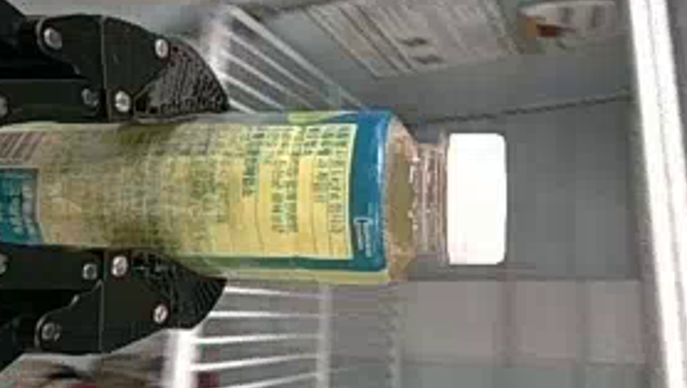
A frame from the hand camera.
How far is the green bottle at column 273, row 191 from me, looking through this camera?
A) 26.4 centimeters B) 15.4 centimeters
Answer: B
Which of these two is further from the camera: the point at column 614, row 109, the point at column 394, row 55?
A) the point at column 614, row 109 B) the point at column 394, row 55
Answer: A
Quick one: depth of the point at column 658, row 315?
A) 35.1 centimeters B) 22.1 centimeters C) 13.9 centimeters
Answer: B
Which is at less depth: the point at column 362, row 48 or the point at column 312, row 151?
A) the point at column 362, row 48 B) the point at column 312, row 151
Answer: B
